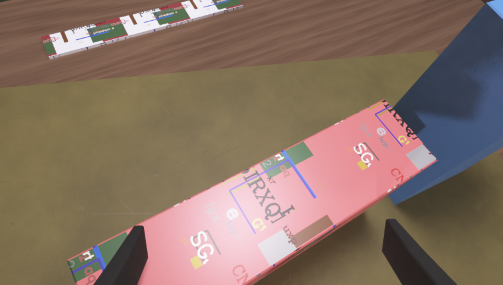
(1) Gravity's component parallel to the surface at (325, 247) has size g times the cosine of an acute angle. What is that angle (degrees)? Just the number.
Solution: 90
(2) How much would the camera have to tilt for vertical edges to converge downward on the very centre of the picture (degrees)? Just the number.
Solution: 30
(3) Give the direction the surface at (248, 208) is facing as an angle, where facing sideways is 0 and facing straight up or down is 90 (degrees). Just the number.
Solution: 90
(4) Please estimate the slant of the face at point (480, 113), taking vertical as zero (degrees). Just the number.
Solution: 0
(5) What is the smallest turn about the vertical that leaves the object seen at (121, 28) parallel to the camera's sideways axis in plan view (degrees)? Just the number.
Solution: 29
